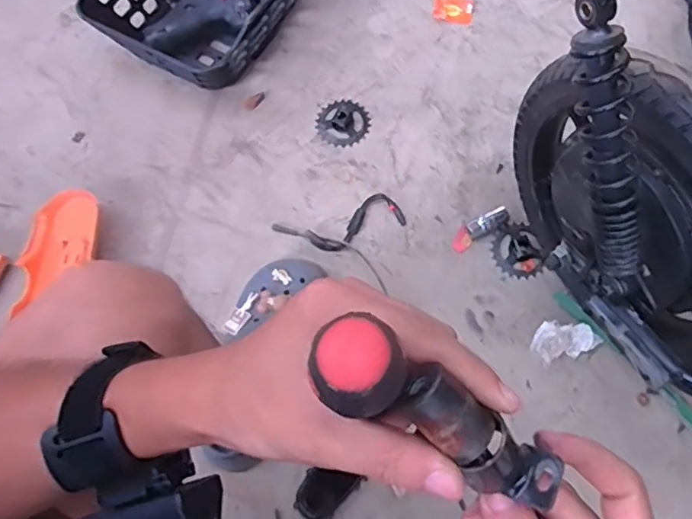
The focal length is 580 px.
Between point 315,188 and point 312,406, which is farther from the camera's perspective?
point 315,188

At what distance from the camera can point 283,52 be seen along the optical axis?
3.300 ft

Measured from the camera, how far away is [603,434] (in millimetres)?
781

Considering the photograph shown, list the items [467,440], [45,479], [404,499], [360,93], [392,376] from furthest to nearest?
1. [360,93]
2. [404,499]
3. [45,479]
4. [467,440]
5. [392,376]

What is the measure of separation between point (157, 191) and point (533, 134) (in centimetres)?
58.9

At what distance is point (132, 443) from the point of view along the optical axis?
282 mm

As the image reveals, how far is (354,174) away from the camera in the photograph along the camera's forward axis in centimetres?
92.8

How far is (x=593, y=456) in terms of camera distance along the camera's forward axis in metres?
0.247

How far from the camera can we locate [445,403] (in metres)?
0.208

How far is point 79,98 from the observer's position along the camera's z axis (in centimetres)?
99.6

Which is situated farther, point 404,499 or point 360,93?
point 360,93

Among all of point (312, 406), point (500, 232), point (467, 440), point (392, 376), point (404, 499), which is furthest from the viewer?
point (500, 232)

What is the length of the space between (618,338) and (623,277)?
0.204 ft

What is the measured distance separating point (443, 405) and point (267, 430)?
0.075 meters

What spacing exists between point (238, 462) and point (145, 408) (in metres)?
0.537

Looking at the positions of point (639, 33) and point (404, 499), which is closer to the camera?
point (404, 499)

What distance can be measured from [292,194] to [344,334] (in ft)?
2.401

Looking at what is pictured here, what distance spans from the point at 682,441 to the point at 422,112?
0.633 metres

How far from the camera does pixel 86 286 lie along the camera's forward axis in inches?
14.75

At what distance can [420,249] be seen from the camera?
86.9 cm

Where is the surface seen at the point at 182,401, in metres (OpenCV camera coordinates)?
(-0.068, 0.060, 0.266)

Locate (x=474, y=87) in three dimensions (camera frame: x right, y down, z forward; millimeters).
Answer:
(228, -301, 963)

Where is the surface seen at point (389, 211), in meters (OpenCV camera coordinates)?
(0.074, -0.078, 0.896)
